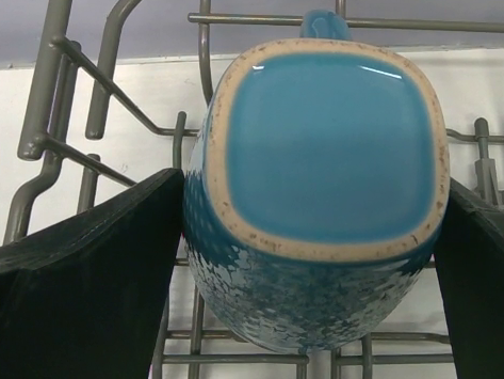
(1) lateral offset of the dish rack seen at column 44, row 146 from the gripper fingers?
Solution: The left/right gap between the gripper fingers and the dish rack seen at column 44, row 146 measures 6.9cm to the left.
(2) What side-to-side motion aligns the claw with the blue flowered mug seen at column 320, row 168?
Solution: The lateral shift required before the jaws line up with the blue flowered mug seen at column 320, row 168 is 0.5cm to the right.
